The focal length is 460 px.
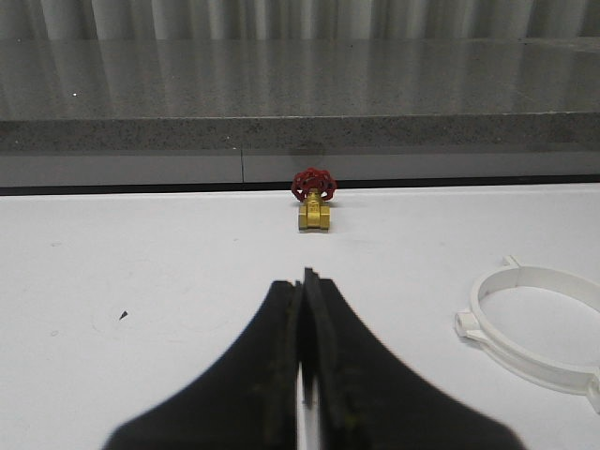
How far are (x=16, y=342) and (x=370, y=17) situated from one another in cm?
89.8

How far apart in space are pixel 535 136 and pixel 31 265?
1.898ft

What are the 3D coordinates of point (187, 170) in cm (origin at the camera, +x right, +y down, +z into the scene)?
(-14.5, -4.3, 58.5)

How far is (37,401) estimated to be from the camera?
1.010 ft

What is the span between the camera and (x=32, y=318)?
0.381 m

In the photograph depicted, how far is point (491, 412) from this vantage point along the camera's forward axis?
296 mm

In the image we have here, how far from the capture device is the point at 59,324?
374 mm

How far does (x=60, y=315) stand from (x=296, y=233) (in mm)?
231

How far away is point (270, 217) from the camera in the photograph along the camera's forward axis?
1.728 ft

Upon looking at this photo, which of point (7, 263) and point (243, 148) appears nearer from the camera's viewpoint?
point (7, 263)

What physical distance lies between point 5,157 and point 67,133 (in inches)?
3.46

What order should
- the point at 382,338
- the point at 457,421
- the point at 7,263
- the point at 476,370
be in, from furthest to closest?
the point at 7,263 > the point at 382,338 > the point at 476,370 > the point at 457,421

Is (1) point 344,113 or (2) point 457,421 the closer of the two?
(2) point 457,421

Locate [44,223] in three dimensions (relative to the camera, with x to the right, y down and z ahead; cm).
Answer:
(-28.7, 2.2, 52.0)

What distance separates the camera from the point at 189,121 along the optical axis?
546 millimetres

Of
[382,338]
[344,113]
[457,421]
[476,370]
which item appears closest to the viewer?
[457,421]

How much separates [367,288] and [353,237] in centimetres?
8.6

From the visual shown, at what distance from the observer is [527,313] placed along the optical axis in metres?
0.379

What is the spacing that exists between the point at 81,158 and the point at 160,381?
35.3 cm

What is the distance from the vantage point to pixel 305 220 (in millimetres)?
491

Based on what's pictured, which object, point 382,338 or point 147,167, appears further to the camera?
point 147,167

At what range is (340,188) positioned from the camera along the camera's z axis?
60.0cm

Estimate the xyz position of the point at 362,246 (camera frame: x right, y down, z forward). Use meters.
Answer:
(0.063, 0.043, 0.471)
